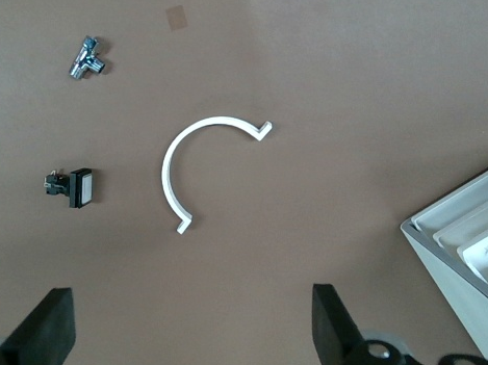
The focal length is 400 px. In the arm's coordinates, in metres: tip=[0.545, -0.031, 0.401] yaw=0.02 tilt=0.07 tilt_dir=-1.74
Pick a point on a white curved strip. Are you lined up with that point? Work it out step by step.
White curved strip: at (215, 121)
Spot straight below the gripper: (217, 140)
Error right in the image ≈ -0.001 m
Error up in the image ≈ 0.028 m
Image right, in the arm's axes = (cos(yaw), sin(yaw)) = (cos(0.02), sin(0.02)) = (1.000, 0.020)
Image up, in the arm's axes = (-sin(yaw), cos(yaw)) = (-0.020, 1.000)
Move = error right × image right + error up × image up = -0.001 × (1.000, 0.020) + 0.028 × (-0.020, 1.000) = (-0.002, 0.028) m
Target = tip + move = (0.545, -0.031) + (-0.002, 0.028) = (0.543, -0.003) m
Length of the move = √((-0.002)² + 0.028²) = 0.028 m
Lined up (within 0.02 m)? 0.028 ≥ 0.02, so no
